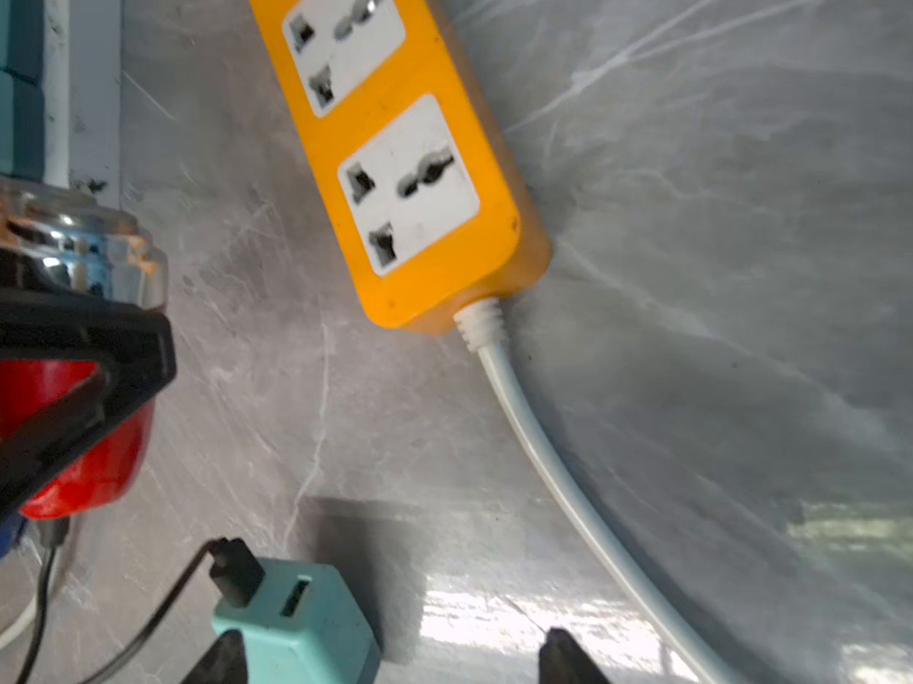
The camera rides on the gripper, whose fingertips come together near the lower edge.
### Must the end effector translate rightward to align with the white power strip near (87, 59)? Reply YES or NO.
NO

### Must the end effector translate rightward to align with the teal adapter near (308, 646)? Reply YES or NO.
NO

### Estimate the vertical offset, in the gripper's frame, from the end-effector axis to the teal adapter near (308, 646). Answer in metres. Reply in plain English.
The TCP, moving up or down in gripper coordinates to center on the teal adapter near (308, 646), needs to go 0.05 m down.

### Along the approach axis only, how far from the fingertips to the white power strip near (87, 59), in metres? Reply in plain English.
Along the tool axis, the white power strip near (87, 59) sits beyond the tool tip by 0.20 m.

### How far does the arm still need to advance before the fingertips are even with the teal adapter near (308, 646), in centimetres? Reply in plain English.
The fingertips would draw level with the teal adapter near (308, 646) after a forward move of 4 cm.

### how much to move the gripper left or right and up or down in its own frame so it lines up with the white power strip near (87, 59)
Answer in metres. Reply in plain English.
The alignment correction needed for the white power strip near (87, 59) in the end effector's frame is 0.14 m left and 0.11 m up.

